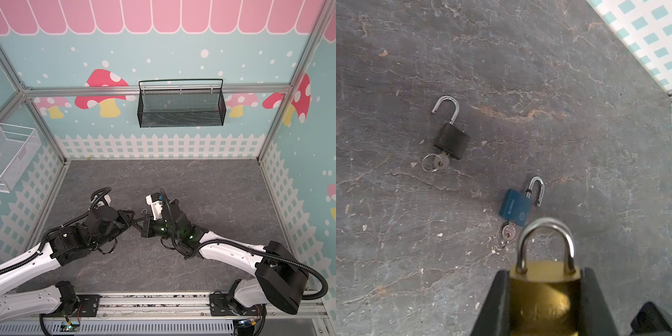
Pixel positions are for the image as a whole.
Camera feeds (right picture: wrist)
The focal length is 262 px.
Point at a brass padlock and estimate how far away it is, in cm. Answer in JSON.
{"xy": [544, 301], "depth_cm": 7.9}
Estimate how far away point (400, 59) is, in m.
0.284
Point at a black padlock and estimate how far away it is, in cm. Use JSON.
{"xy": [450, 140], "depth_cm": 29.7}
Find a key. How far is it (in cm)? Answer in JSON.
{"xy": [508, 233], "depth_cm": 34.1}
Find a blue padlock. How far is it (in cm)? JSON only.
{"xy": [515, 207], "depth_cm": 33.8}
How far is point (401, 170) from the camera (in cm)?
26.8
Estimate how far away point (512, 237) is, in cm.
34.4
